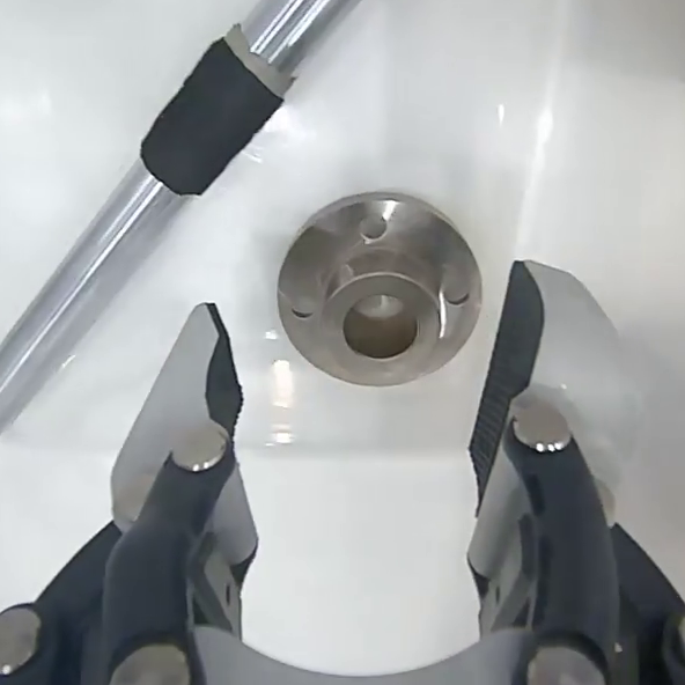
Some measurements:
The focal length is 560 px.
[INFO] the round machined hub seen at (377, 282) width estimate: 0.059 metres
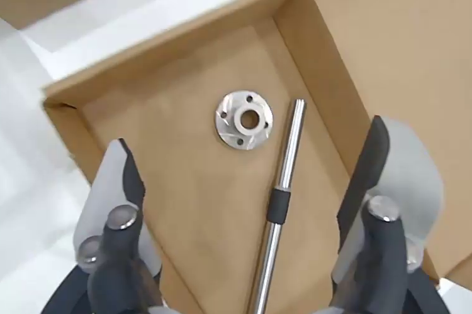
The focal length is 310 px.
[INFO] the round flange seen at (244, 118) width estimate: 0.054 metres
